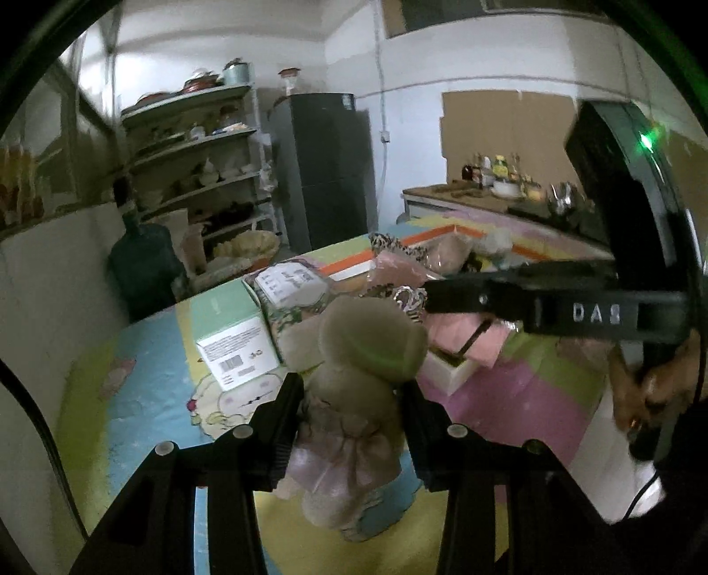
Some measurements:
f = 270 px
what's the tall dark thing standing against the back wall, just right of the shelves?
It looks like a dark grey refrigerator.
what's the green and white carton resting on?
a colorful table covering
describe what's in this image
A gripper is around a plush toy over a colorful table cluttered with packages, in a kitchen-like room with shelves, a fridge and a counter, while a hand holds another black device labelled DAS on the right.
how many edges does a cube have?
12 edges
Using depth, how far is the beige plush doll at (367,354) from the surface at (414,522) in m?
About 0.12 m.
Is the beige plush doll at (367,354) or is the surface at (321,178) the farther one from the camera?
The surface at (321,178).
